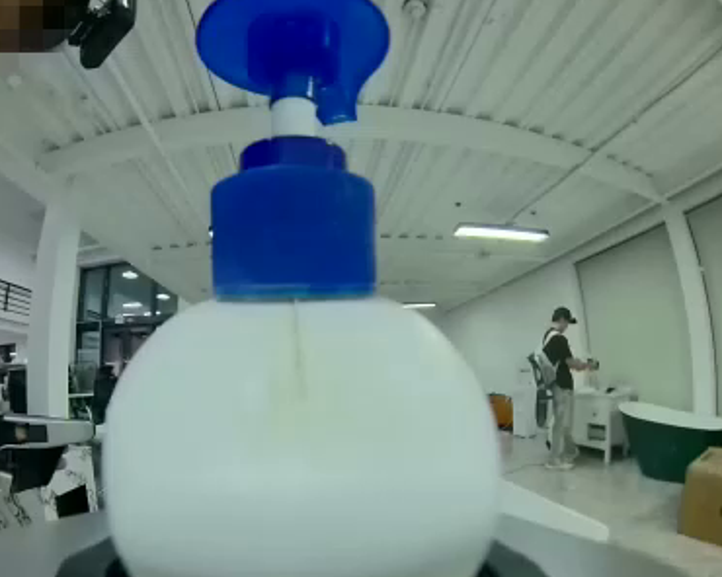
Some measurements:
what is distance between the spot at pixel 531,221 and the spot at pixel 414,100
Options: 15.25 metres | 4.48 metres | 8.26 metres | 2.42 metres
2.42 metres
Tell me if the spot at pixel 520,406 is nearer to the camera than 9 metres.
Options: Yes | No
Yes
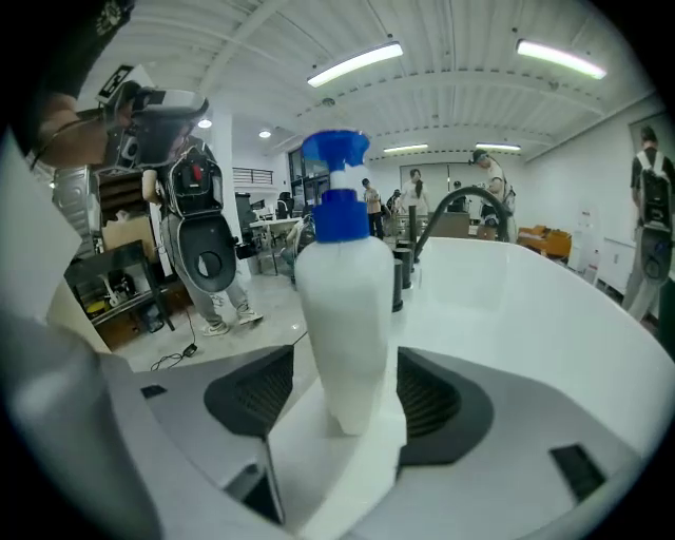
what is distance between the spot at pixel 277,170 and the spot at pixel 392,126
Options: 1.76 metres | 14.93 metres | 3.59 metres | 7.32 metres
7.32 metres
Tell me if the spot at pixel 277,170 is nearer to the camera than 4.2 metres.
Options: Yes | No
No
